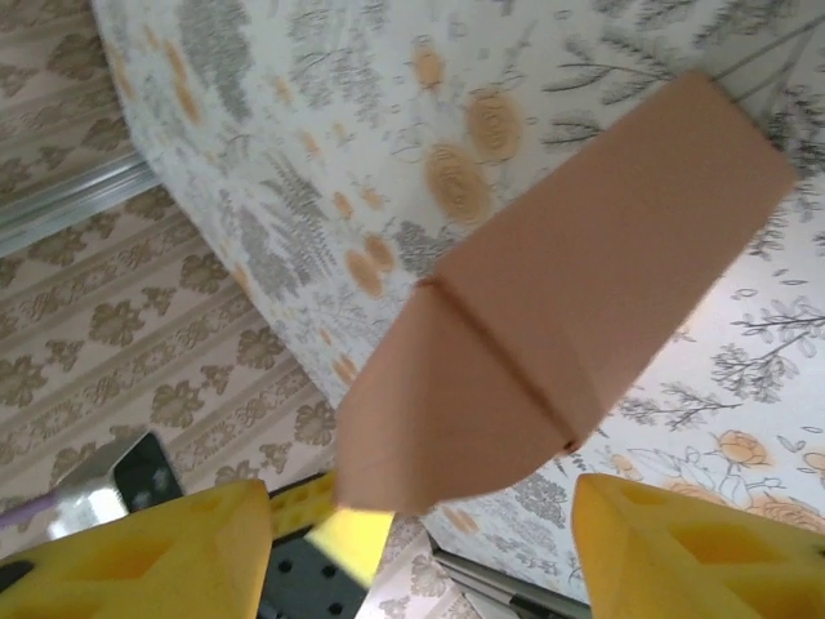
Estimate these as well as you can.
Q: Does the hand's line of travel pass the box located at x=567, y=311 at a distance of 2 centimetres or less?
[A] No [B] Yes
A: A
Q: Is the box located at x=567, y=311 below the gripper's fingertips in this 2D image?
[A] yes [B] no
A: B
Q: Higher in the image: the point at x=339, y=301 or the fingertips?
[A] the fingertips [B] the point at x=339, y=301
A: B
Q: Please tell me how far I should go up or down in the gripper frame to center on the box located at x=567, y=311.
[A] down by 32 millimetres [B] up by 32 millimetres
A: B
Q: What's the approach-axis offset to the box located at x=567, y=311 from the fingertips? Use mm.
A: 13 millimetres
